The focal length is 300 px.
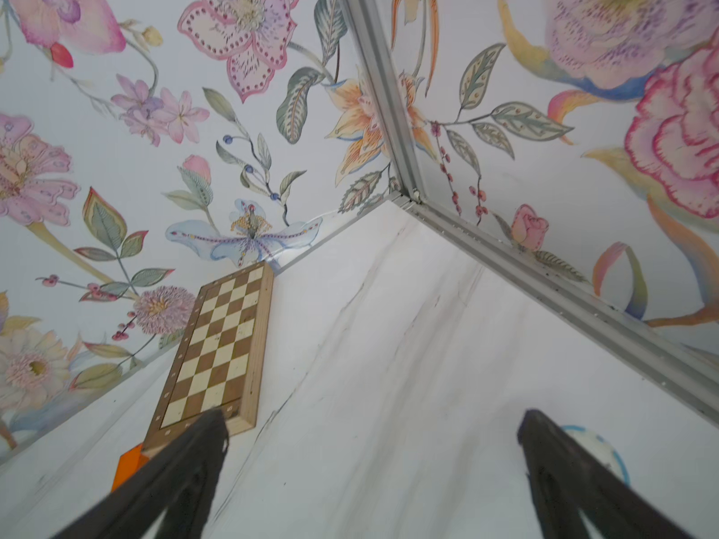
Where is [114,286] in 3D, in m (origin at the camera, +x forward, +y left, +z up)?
(0.469, 0.368, -0.023)

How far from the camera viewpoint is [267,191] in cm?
50.1

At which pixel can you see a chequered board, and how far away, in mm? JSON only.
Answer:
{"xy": [216, 355], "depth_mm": 387}

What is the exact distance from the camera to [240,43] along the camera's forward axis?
0.392 m

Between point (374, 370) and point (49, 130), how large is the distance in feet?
1.502

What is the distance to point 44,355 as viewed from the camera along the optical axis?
46.8cm

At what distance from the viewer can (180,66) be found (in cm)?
38.1

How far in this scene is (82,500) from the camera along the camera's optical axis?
35.9 cm

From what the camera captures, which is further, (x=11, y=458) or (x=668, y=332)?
(x=11, y=458)

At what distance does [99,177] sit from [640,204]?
1.963 ft

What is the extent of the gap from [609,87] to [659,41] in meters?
0.037

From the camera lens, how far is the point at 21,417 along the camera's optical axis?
48.8cm

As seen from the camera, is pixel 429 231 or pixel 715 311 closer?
pixel 715 311

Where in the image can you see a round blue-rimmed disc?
[601, 453]

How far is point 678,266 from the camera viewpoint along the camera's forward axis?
23.9 centimetres

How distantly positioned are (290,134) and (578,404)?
0.475 meters

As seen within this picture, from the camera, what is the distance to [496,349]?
289 millimetres

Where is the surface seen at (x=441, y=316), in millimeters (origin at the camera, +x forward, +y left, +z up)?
(337, -92, -48)

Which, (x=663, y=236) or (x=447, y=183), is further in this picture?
(x=447, y=183)
